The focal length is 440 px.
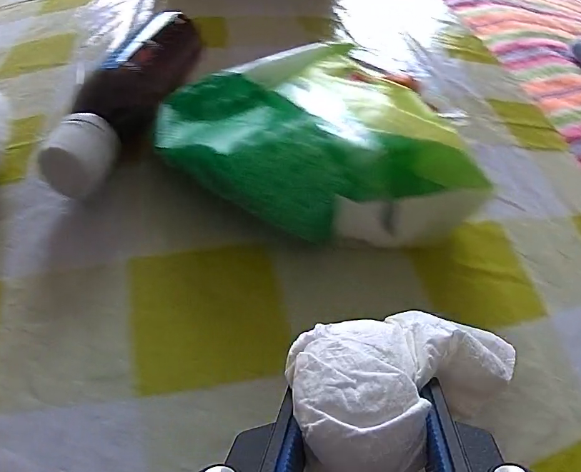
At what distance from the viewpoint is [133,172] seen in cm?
19.5

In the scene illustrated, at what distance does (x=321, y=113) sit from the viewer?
0.516 ft

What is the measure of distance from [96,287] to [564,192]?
0.833 ft

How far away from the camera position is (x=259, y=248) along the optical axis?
176mm

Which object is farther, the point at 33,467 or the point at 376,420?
the point at 33,467

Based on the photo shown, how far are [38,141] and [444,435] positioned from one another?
0.752 ft

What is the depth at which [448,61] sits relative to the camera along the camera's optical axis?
1.021 feet

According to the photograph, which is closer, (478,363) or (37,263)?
(478,363)

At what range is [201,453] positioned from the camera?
0.124 meters

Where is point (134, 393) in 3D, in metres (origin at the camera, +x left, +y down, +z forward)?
(0.053, 0.050, 0.134)

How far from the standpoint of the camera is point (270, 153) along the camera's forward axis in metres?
0.152

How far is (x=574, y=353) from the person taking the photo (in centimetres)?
15.9

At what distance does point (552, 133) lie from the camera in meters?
0.272

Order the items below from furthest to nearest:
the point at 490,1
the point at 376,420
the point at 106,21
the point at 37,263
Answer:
1. the point at 490,1
2. the point at 106,21
3. the point at 37,263
4. the point at 376,420

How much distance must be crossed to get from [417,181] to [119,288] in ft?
0.378

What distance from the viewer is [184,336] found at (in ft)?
0.488

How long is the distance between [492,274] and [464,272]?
15 mm

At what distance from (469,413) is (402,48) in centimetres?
28.0

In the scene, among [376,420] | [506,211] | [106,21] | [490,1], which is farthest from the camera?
[490,1]

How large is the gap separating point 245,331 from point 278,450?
2.77 inches

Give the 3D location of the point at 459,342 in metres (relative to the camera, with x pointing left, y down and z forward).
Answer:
(-0.045, 0.028, 0.109)

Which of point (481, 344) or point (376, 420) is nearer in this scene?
point (376, 420)

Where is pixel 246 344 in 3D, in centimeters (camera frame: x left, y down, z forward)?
(1.6, 3.7, 14.9)
